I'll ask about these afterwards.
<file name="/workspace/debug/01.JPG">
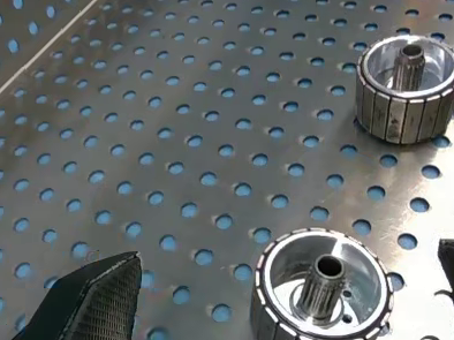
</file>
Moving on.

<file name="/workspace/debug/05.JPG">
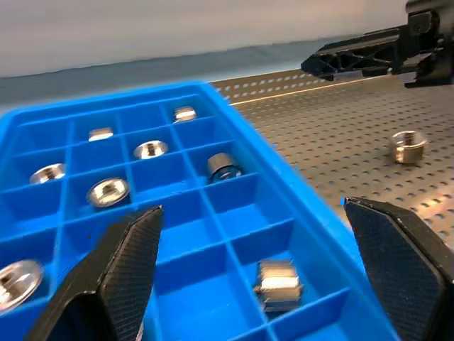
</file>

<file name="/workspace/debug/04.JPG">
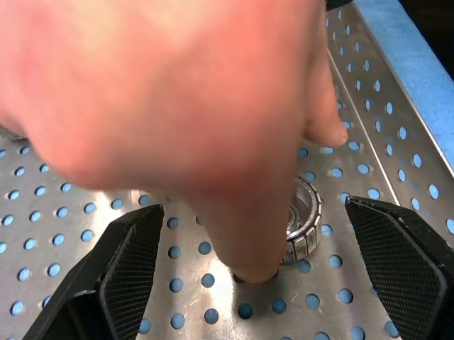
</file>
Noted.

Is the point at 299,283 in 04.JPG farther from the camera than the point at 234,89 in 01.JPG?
no
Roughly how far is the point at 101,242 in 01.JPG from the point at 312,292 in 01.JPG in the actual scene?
roughly 9.0 centimetres
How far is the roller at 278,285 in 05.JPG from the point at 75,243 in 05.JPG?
roughly 14.3 centimetres
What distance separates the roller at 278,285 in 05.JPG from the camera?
roughly 16.2 centimetres
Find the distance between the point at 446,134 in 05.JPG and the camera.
roughly 37.1 centimetres
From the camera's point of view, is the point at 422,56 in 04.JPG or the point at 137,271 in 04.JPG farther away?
the point at 422,56 in 04.JPG
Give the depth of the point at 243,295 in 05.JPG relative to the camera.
roughly 16.4 centimetres
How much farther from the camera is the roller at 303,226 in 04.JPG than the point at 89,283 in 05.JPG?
6.0 centimetres
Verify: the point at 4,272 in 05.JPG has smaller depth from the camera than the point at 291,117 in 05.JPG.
yes
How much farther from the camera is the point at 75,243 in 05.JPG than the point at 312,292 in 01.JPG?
8.3 centimetres
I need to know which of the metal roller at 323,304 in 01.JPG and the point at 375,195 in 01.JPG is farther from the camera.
the point at 375,195 in 01.JPG
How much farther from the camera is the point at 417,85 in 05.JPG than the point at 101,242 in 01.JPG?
4.0 centimetres
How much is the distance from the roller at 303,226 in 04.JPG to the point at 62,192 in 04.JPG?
roughly 13.0 centimetres
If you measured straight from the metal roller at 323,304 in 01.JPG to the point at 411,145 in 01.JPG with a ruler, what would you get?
roughly 8.8 centimetres
